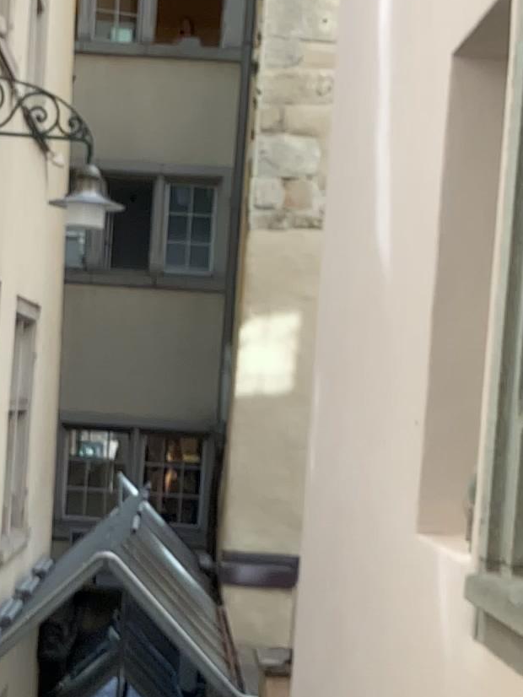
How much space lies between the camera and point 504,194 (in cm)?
311

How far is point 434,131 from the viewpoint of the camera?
352cm

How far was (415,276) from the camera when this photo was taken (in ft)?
12.0

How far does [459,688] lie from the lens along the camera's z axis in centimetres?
278

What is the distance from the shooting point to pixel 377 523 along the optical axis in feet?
13.2
